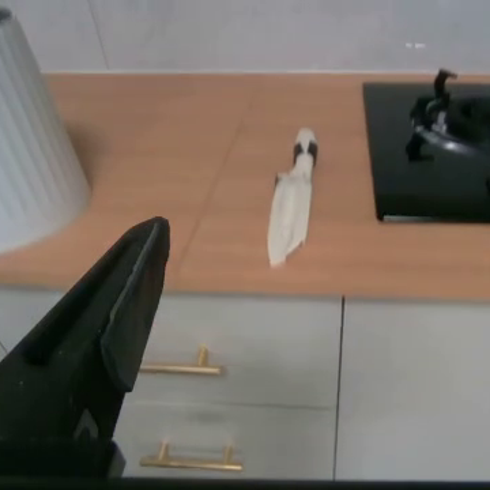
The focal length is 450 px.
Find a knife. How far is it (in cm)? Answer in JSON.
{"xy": [291, 196], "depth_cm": 45.6}
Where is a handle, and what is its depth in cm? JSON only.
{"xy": [202, 368], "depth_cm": 46.4}
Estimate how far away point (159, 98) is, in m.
0.693
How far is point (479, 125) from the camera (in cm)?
55.8
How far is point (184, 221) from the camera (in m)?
0.433
